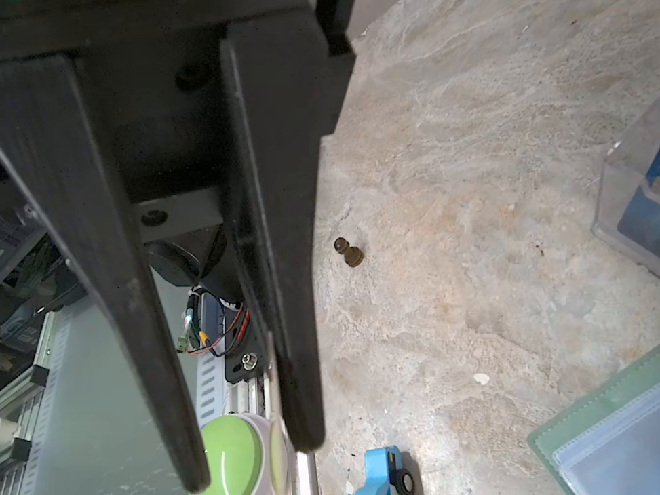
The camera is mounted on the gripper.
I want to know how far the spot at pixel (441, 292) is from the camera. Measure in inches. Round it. 13 inches.
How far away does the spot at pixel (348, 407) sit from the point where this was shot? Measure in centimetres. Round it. 33 centimetres.
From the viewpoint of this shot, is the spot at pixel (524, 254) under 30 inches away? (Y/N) Y.
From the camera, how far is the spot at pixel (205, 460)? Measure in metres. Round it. 0.08 metres.
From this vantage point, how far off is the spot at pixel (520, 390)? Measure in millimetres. 274 millimetres.
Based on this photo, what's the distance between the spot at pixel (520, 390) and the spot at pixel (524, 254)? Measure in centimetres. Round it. 8 centimetres.
